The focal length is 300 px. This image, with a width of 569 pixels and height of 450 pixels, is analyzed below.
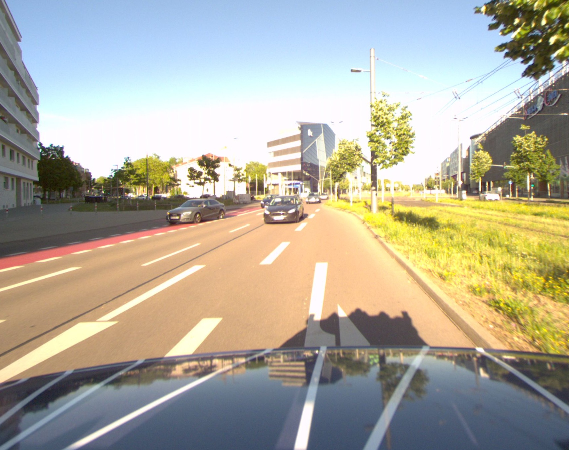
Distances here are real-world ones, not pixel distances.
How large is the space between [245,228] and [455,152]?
128 feet

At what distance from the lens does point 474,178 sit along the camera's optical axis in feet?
107

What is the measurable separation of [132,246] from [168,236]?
240 centimetres

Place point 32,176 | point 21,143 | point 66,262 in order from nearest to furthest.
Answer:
point 66,262, point 21,143, point 32,176

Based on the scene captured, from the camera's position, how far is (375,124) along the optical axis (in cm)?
1335

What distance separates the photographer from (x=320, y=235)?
1167 centimetres

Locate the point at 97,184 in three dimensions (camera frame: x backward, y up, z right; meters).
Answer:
(-80.40, 10.36, -44.60)

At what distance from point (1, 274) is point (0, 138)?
101 feet

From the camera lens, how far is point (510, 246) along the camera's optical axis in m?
7.68

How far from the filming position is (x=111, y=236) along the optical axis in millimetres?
15054

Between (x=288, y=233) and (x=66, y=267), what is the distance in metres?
7.14

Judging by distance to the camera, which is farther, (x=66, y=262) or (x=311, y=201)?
(x=311, y=201)

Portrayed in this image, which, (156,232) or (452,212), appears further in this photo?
(452,212)

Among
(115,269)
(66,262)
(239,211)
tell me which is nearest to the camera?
(115,269)

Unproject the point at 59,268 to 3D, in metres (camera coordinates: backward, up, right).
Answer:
(-8.64, -1.01, -5.52)

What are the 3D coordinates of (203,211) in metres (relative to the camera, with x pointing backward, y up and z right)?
(-18.74, 0.85, -4.56)

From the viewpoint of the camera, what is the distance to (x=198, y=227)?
57.4ft

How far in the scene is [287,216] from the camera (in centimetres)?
1527

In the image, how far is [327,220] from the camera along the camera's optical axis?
1756cm

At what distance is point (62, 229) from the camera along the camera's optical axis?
18.2 meters

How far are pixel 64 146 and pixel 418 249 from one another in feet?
249

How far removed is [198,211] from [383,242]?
41.2ft
